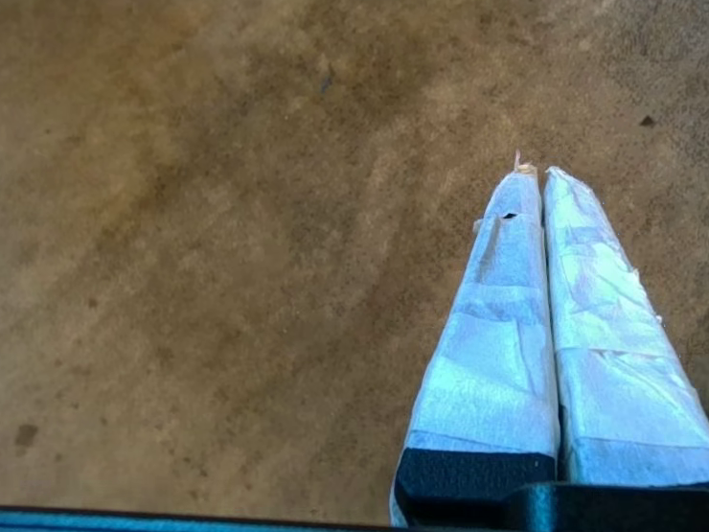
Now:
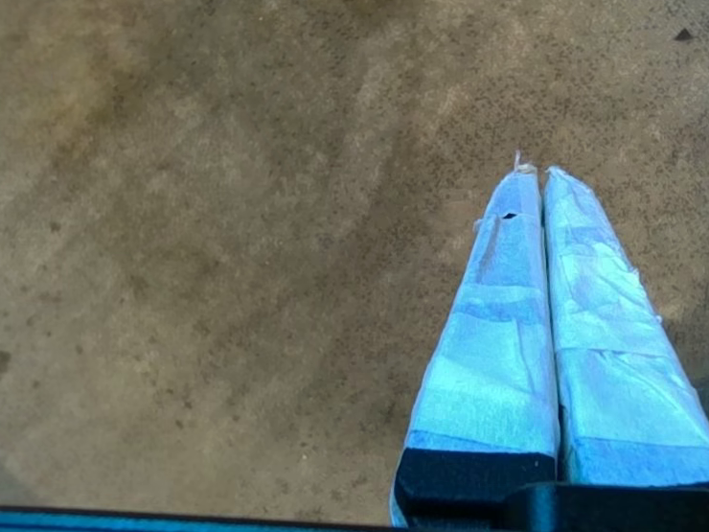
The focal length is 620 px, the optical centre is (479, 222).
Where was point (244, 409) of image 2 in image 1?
[257, 477]
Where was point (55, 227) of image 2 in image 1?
[92, 304]
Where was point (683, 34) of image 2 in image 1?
[647, 120]
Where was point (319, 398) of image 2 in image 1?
[330, 462]
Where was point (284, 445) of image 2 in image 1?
[294, 512]
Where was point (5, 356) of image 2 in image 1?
[32, 429]
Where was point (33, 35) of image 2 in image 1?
[89, 136]
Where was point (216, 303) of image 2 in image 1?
[235, 371]
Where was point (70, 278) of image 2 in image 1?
[101, 351]
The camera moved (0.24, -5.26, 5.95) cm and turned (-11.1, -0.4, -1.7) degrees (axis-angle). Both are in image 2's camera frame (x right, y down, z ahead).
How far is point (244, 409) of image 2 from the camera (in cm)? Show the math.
Match in image 1: (257, 477)
Lens distortion: small
With the camera's turn undone = (257, 477) rotated by (11.1, 0.4, 1.7) degrees = (269, 339)
Disparity in y = 339 − 409 = -70 px
Pixels from centre = 339 − 222 = 117 px
Depth = (focal length × move down − pixels from centre × move ahead) ÷ disparity = (620 × (-5.26) − 117 × 5.95) ÷ (-70) = (-3261.2 − 696.15) ÷ (-70) = -3957.35 ÷ (-70) = 56.5 cm
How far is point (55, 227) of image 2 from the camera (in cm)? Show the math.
Match in image 1: (92, 304)
Lens distortion: small
With the camera's turn undone = (92, 304) rotated by (11.1, 0.4, 1.7) degrees = (99, 172)
Disparity in y = 172 − 227 = -55 px
Pixels from centre = 172 − 222 = -50 px
Depth = (focal length × move down − pixels from centre × move ahead) ÷ disparity = (620 × (-5.26) − (-50) × 5.95) ÷ (-55) = (-3261.2 − (-297.5)) ÷ (-55) = -2963.7 ÷ (-55) = 53.9 cm
